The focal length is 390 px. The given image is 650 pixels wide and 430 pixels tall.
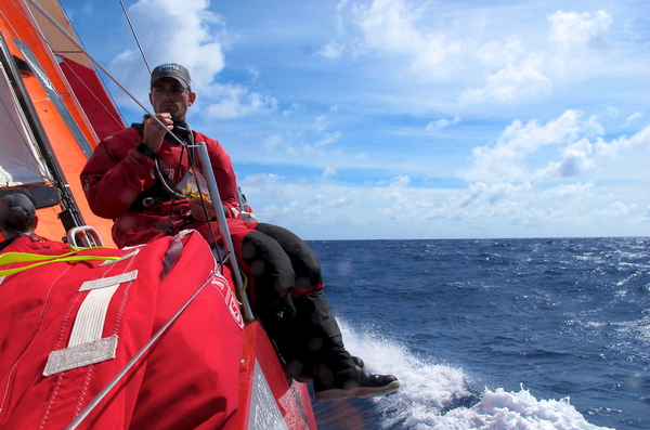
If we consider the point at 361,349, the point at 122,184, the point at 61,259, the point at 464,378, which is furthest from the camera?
the point at 361,349

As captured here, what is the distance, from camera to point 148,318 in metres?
0.78

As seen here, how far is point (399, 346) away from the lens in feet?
21.2

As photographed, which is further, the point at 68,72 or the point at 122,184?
the point at 68,72

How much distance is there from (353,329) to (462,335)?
78.4 inches

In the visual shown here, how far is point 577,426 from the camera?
3.65 metres

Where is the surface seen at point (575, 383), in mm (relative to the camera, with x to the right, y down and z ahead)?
(3066, 2066, 4801)

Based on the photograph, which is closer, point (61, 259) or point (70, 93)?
point (61, 259)

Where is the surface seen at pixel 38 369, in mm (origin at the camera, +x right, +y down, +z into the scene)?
(-492, 266, 675)

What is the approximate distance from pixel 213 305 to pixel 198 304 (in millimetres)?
52

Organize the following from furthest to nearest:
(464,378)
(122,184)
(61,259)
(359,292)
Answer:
(359,292), (464,378), (122,184), (61,259)

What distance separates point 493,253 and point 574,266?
9167 millimetres

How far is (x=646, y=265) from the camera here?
17672mm

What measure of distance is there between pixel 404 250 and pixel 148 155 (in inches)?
1329

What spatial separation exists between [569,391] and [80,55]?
873 cm

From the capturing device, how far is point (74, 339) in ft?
2.31

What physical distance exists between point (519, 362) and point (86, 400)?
6.24 m

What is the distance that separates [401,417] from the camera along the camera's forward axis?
397 cm

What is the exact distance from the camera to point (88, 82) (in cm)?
669

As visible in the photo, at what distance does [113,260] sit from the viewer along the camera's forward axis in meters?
1.10

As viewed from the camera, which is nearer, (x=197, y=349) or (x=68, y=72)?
(x=197, y=349)

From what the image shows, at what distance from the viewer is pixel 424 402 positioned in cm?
423

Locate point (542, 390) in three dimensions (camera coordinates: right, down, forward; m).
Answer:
(2.53, 2.04, 4.57)
